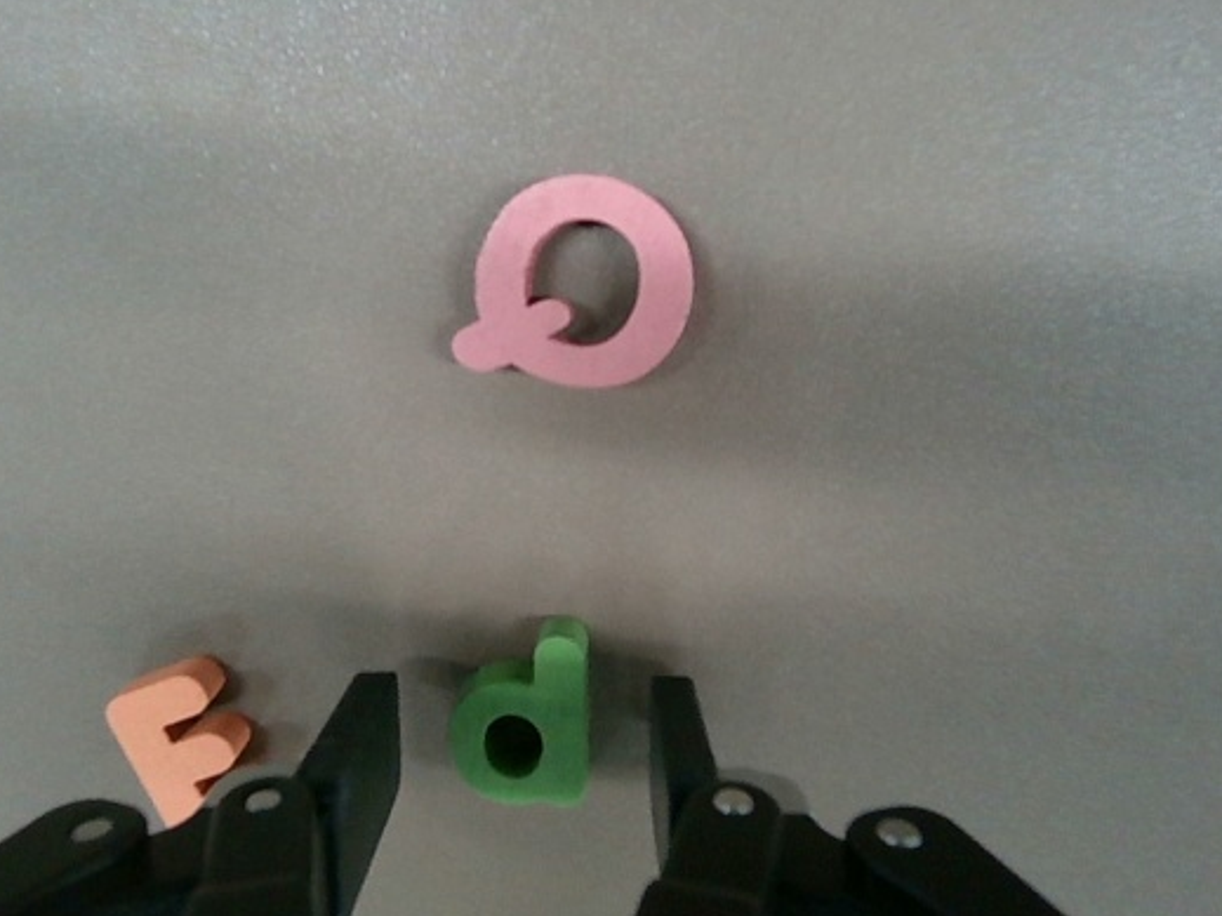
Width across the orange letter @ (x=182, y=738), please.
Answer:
19 mm wide.
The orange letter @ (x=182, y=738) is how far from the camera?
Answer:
164 mm.
